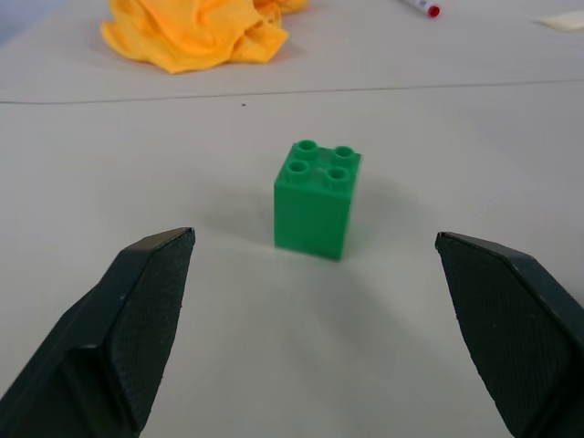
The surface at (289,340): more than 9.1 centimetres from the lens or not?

yes

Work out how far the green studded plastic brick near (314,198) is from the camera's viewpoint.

The depth is 14.9 centimetres.

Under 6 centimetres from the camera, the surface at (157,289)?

no

